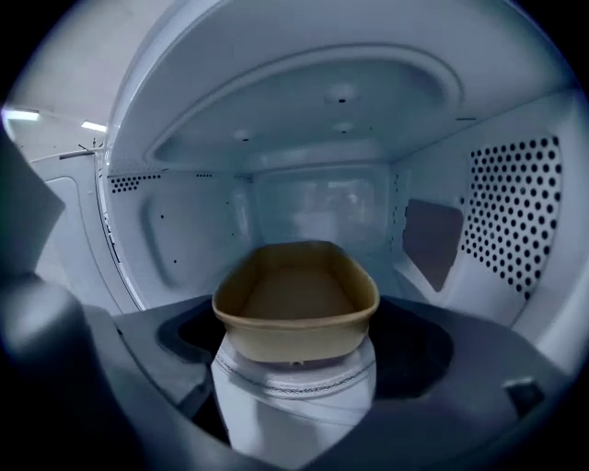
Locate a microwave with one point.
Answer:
(515, 212)

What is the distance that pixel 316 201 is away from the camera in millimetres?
360

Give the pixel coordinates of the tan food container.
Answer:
(296, 304)
